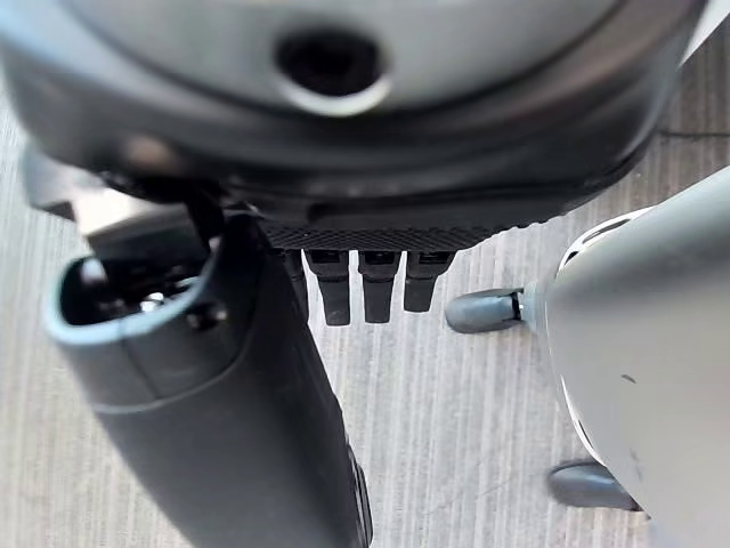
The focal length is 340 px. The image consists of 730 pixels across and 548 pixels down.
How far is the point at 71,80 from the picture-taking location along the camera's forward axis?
0.139ft

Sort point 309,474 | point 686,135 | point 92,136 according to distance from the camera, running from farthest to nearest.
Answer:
point 686,135 > point 309,474 > point 92,136

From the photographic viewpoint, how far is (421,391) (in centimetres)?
64.7

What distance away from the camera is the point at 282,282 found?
0.219 feet

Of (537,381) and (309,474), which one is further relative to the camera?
(537,381)

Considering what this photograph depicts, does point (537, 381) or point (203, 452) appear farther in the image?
point (537, 381)

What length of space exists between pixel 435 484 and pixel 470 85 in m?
0.728

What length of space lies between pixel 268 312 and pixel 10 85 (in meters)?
0.046

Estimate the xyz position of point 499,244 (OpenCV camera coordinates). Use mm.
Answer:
(245, -75, 621)

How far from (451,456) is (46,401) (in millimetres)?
777

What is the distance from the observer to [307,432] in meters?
0.068

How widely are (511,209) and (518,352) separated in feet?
2.008

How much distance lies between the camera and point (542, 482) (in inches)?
23.97

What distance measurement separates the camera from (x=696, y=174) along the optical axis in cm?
58.1

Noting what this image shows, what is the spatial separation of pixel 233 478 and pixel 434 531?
0.743m

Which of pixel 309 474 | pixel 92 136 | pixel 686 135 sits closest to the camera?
pixel 92 136

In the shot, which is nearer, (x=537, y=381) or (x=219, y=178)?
(x=219, y=178)

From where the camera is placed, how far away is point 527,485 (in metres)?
0.613

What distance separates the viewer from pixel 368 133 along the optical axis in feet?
0.166

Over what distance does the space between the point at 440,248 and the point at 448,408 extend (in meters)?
0.605

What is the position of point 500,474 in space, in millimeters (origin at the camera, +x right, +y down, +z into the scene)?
(247, 340, 621)

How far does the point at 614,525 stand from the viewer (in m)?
0.591

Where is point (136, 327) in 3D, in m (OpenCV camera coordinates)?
(-0.031, 0.006, 0.047)
